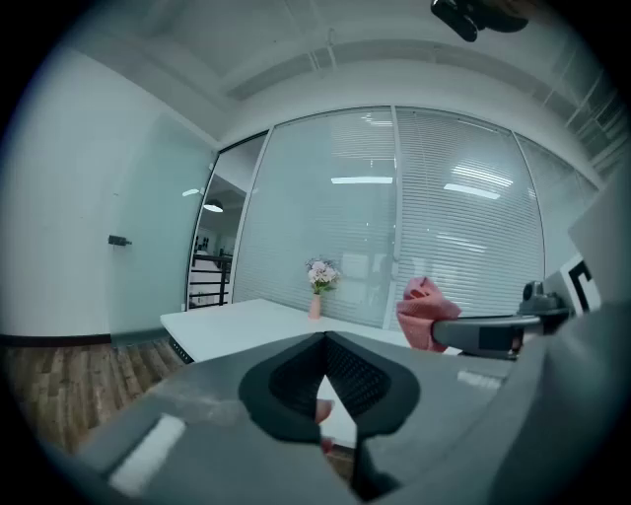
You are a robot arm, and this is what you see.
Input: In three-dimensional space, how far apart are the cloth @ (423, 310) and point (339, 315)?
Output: ~69.8 centimeters
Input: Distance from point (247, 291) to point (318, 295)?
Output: Around 60.5 centimeters, point to point.
